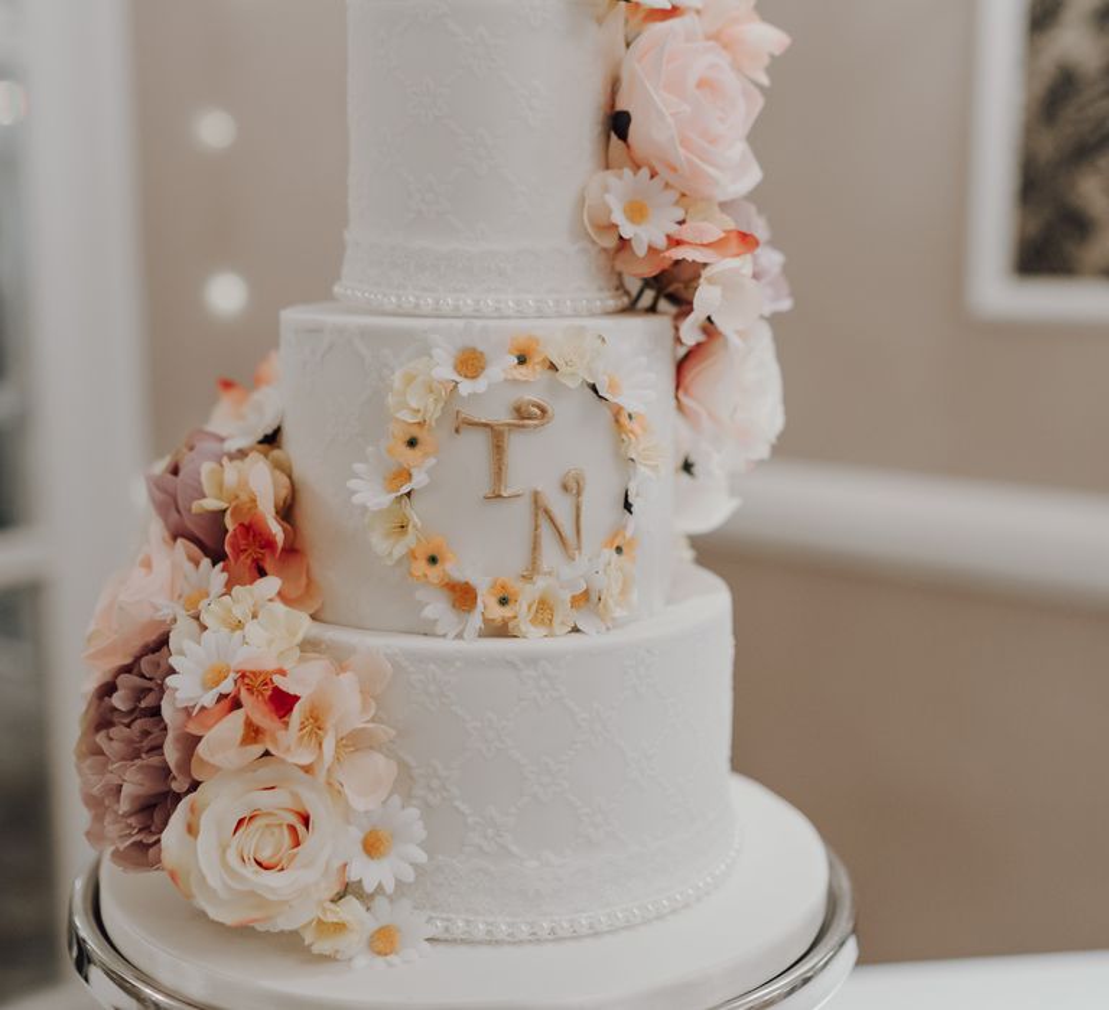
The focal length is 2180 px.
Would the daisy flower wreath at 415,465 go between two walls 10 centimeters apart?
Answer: no
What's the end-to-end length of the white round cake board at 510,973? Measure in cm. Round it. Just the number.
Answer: 36
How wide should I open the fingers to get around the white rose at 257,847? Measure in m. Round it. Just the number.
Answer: 0.09
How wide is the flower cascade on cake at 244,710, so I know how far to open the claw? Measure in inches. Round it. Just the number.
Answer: 6
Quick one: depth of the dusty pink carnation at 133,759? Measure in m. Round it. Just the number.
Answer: 1.12
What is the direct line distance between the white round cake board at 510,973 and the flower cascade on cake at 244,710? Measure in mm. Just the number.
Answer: 183
